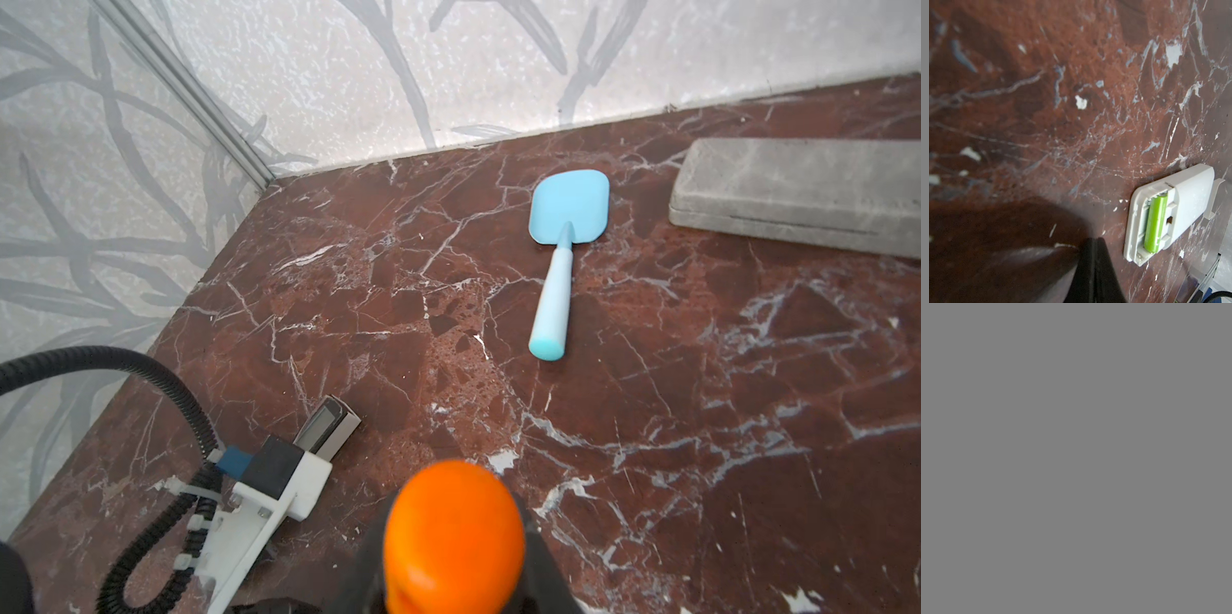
### How much reach is still needed along the approach axis to get level with the remote control at [1190, 200], in inches? Return JSON.
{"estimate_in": 2.0}

### How far is the lime-green batteries at [1156, 225] from where the fingertips are, in inches? Return JSON.
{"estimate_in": 1.8}

### Operator check: the remote control at [1190, 200] left or right of TCP? Return JSON.
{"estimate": "right"}

